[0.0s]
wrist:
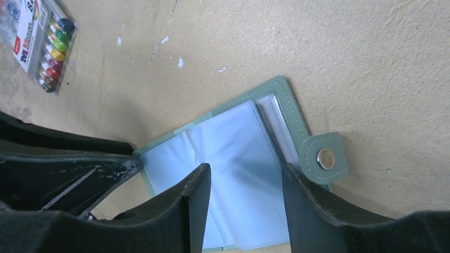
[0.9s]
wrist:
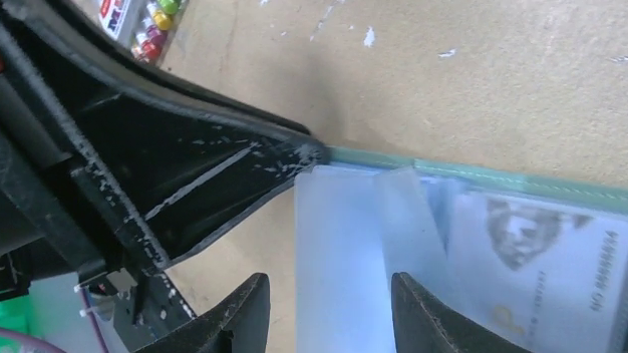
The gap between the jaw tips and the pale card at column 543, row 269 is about 70 millimeters.
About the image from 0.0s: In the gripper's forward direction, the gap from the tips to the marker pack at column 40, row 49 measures 150 millimeters.
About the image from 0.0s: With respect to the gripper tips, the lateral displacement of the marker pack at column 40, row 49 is 210 millimeters to the left.
